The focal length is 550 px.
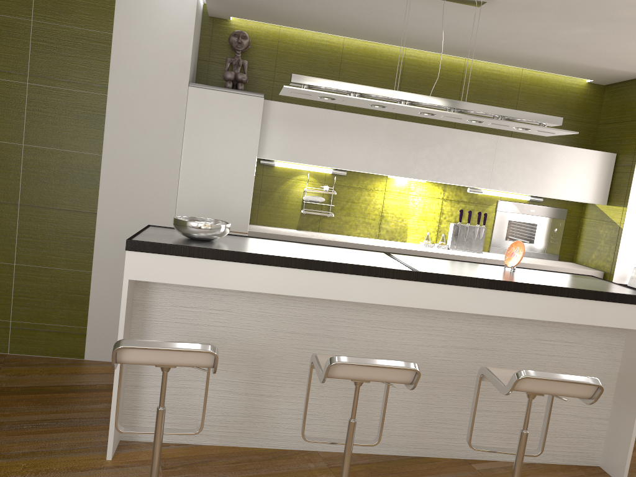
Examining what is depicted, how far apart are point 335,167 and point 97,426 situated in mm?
2401

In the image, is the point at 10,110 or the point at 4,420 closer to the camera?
the point at 4,420

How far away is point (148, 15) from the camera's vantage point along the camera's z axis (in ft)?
12.4

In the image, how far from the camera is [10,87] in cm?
372

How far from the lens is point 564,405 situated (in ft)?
11.0

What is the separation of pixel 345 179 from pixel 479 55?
144 cm

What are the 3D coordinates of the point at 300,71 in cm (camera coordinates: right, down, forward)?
(-14, -134, 444)

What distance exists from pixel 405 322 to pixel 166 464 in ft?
4.85

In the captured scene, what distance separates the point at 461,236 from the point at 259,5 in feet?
7.97

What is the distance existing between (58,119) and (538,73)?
12.6ft

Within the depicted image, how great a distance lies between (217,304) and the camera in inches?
117

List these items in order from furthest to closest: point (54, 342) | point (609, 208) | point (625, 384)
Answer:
point (609, 208)
point (54, 342)
point (625, 384)

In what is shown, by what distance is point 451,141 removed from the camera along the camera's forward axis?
4348mm

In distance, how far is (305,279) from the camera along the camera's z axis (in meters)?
2.81

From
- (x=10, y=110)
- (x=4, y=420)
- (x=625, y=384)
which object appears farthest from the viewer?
(x=10, y=110)

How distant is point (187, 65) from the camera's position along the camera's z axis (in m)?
3.87

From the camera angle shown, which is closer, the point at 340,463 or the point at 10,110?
the point at 340,463

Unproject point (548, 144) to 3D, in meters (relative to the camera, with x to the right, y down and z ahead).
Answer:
(1.87, -0.76, 4.47)

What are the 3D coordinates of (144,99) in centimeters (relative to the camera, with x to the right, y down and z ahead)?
(-122, -98, 386)

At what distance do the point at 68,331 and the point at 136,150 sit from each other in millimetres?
1400

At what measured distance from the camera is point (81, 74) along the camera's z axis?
3.77 meters

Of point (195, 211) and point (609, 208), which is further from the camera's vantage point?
point (609, 208)

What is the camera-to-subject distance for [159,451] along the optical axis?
238cm
